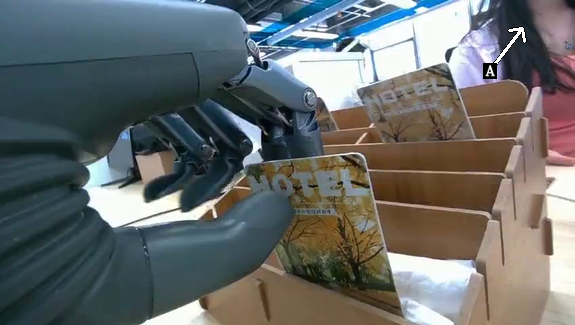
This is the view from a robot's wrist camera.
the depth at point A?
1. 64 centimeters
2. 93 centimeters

1. 64 centimeters

